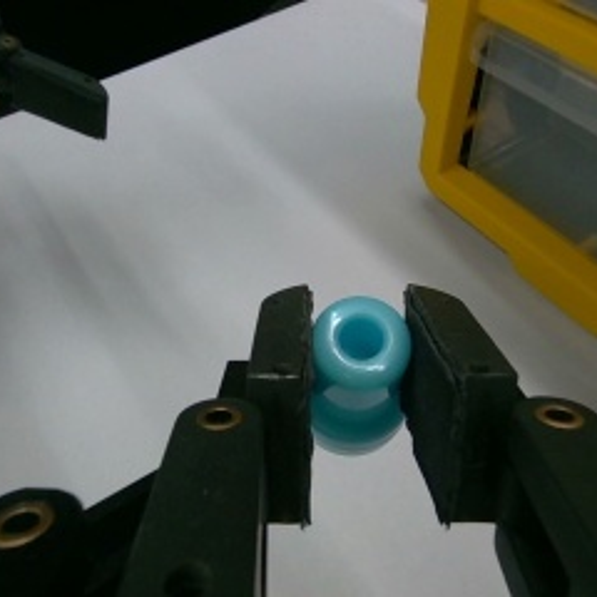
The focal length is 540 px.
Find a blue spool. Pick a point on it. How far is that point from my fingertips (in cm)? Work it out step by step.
Where the fingertips would meet: pixel (354, 339), depth ≈ 11.2 cm
Blue spool: pixel (361, 344), depth ≈ 9.7 cm
Forward = object depth - fingertip depth = 9.7 - 11.2 = -1.5 cm
Right of the fingertips ≈ 0.0 cm
Down from the fingertips ≈ 0.0 cm
Distance = sqrt(forward^2 + right^2 + down^2) = sqrt((-1.5)^2 + 0.0^2 + 0.0^2) = 1.5 cm
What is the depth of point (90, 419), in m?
0.240
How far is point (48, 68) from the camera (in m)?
0.214
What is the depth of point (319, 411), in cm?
9.6
